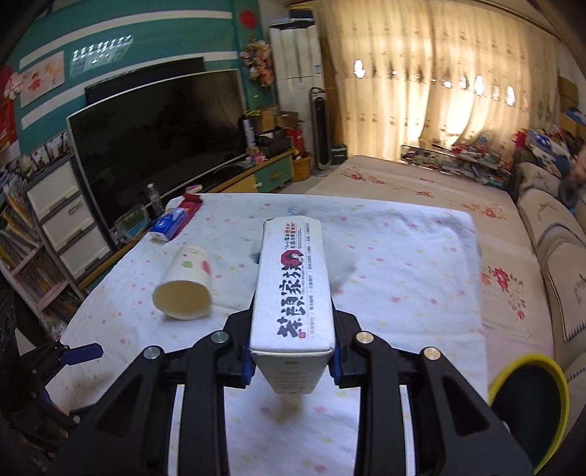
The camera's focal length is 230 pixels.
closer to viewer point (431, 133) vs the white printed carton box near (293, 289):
the white printed carton box near (293, 289)
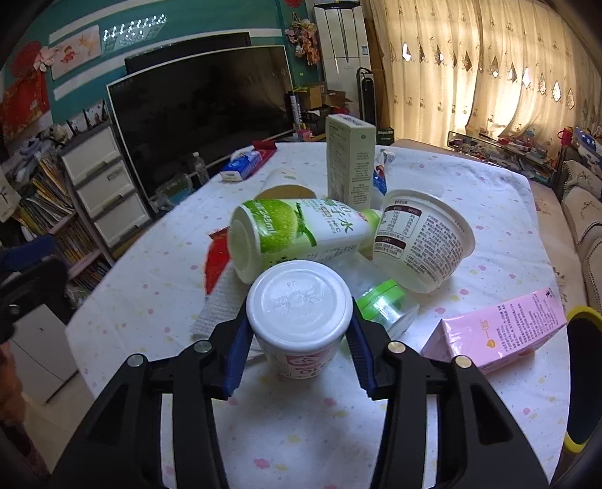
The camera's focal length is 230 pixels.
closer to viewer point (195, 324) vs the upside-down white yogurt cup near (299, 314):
the upside-down white yogurt cup near (299, 314)
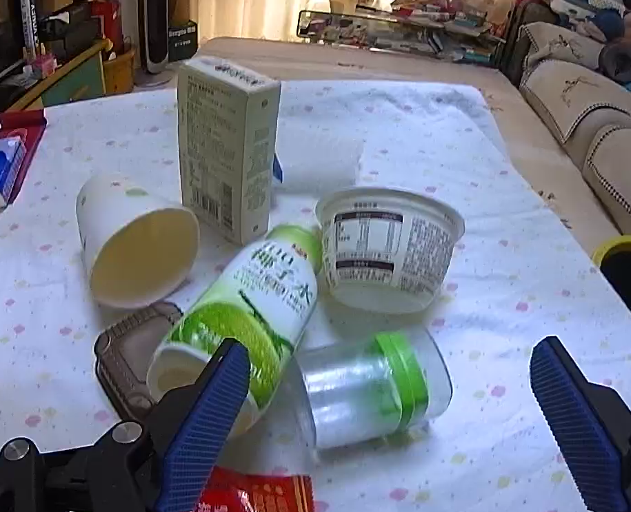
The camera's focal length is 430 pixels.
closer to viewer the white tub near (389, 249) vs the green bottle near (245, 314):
the green bottle
